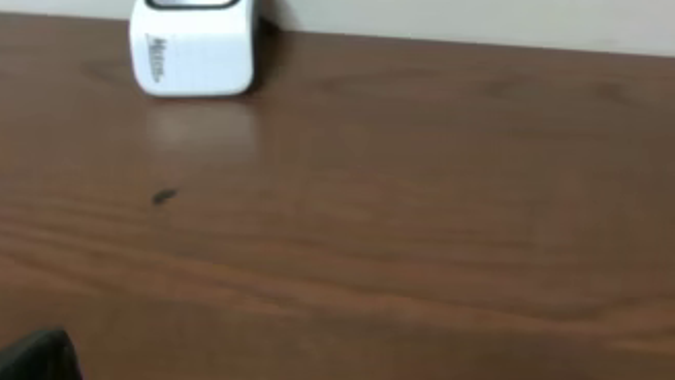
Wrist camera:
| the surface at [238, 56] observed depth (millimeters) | 491 |
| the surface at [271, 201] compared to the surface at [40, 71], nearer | surface at [271, 201] |
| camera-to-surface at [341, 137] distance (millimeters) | 463 |
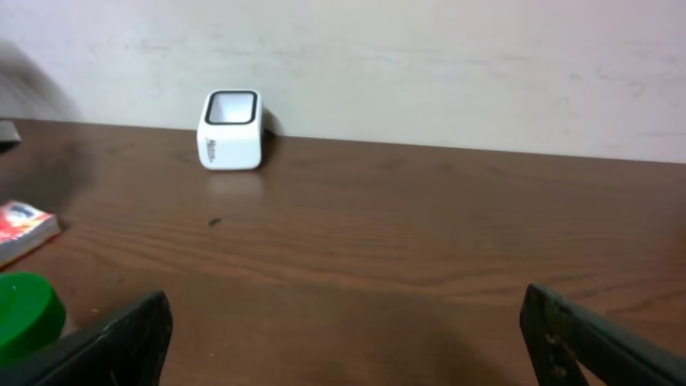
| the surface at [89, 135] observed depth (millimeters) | 603 |
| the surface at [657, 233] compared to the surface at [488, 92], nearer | surface at [657, 233] |
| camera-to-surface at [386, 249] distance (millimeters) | 364 |
